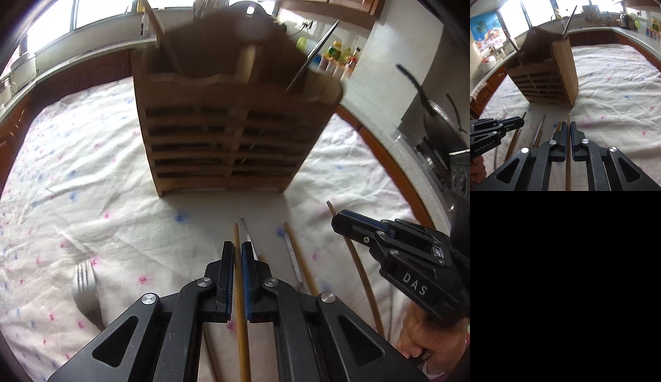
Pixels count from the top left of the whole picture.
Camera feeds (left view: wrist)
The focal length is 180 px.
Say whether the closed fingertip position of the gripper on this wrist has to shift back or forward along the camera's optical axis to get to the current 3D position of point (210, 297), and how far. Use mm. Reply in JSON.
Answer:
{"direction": "back", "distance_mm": 58}

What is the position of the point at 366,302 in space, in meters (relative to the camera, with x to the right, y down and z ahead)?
(0.145, 0.115, 0.142)

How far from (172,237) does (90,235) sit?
3.34 inches

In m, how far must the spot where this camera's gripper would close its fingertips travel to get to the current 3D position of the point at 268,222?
0.058

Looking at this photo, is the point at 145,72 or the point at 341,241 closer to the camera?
the point at 145,72

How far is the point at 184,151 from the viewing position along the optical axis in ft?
0.429

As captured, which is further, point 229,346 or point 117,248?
point 117,248

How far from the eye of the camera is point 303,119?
0.123 metres

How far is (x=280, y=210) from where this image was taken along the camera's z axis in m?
0.189

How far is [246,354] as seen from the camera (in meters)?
0.103

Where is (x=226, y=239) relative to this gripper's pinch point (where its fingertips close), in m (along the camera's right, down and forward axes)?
(-0.010, -0.001, 0.028)

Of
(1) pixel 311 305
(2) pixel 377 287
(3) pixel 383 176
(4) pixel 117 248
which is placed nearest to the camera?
(1) pixel 311 305

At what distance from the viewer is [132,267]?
12.5 cm

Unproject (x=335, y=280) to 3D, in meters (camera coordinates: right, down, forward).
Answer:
(0.101, 0.081, 0.155)

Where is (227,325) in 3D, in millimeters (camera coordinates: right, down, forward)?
(-8, 96, 116)

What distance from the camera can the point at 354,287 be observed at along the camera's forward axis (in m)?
0.151

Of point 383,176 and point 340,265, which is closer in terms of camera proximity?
point 340,265

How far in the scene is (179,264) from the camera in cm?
13.6

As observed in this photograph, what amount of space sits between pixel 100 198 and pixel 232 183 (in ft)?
0.467

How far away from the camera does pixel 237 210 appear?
0.582 feet

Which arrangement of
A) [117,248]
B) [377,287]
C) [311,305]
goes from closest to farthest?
1. [311,305]
2. [117,248]
3. [377,287]

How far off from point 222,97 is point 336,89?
0.292 feet

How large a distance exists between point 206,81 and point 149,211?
0.123 metres

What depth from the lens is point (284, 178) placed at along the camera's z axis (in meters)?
0.185

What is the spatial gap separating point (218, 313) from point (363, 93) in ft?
3.158

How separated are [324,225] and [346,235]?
0.173 ft

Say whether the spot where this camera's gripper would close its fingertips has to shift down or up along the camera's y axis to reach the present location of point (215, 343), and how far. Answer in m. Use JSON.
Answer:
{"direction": "down", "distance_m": 0.073}
